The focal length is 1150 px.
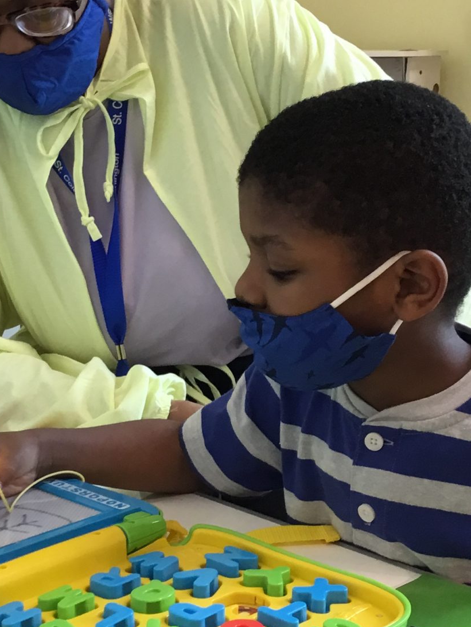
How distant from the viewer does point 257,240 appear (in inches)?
39.8

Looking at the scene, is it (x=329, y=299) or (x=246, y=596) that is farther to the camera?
(x=329, y=299)

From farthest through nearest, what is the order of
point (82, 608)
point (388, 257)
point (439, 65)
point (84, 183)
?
point (439, 65), point (84, 183), point (388, 257), point (82, 608)

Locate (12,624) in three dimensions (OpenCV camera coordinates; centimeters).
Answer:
(-15, 21, 78)

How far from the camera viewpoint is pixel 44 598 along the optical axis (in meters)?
0.82

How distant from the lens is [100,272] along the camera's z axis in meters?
1.40

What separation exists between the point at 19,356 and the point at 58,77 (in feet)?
1.06

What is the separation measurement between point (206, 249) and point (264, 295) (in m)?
0.42

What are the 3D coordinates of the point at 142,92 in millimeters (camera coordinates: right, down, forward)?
(-114, -272, 1404)

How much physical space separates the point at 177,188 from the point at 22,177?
0.19m

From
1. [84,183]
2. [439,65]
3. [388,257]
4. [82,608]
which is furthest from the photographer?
[439,65]

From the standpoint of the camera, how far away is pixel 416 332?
101cm

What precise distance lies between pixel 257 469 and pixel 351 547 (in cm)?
16

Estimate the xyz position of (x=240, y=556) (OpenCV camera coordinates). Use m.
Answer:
(0.00, 0.18, 0.89)

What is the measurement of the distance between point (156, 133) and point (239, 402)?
435mm

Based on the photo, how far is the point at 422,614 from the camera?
87 cm

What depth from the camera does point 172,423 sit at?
117 centimetres

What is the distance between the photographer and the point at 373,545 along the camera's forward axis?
101 centimetres

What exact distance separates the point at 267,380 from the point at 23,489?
0.83 feet

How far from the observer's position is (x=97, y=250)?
1.40 m

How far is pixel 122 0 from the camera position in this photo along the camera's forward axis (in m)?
1.44

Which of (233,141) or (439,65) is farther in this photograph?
(439,65)
